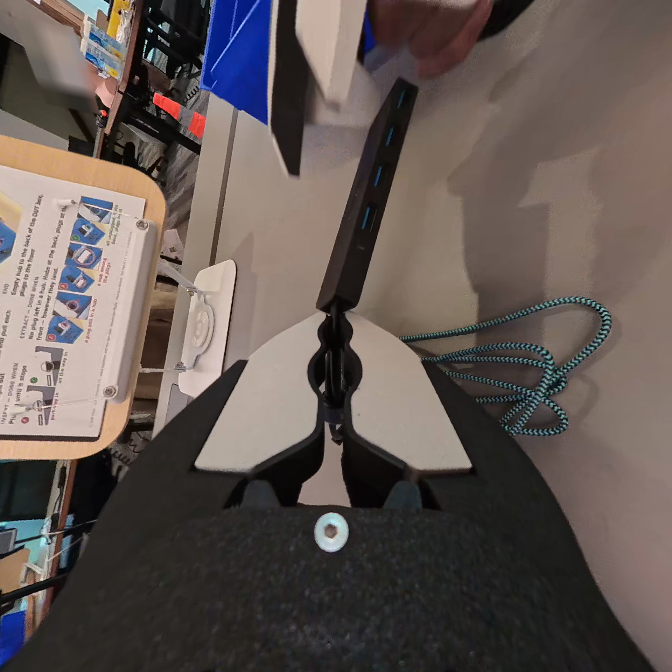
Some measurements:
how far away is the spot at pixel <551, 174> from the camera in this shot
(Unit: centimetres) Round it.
17 cm, roughly.
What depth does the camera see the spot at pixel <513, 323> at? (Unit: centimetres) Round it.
Around 17 cm.
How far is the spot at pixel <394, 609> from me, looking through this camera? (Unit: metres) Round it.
0.04 m or so.
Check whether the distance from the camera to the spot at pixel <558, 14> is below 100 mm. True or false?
False
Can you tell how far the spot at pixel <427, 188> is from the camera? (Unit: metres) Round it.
That's 0.23 m.
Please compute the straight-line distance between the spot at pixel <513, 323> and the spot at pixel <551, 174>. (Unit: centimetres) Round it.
Around 9 cm.
